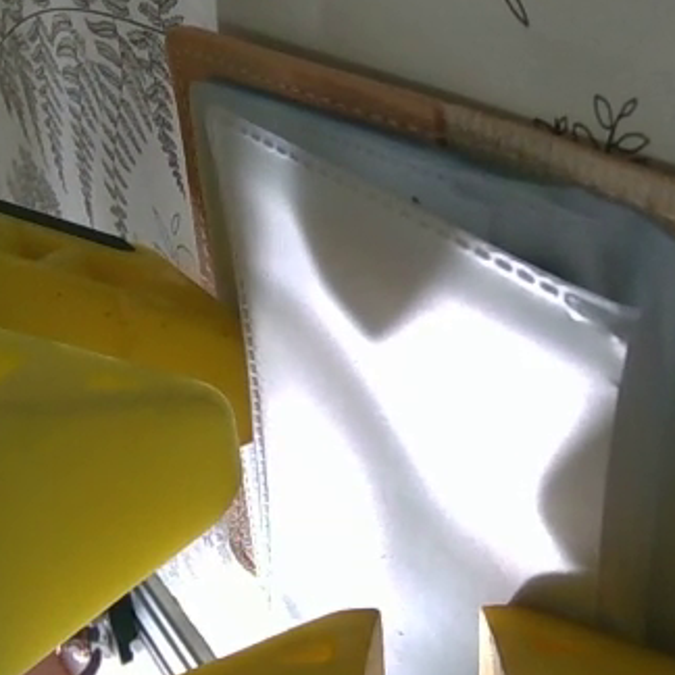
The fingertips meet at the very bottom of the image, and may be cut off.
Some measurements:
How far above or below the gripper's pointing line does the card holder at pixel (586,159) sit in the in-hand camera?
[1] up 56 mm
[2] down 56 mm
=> [1]
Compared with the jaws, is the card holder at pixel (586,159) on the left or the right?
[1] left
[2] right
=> [2]
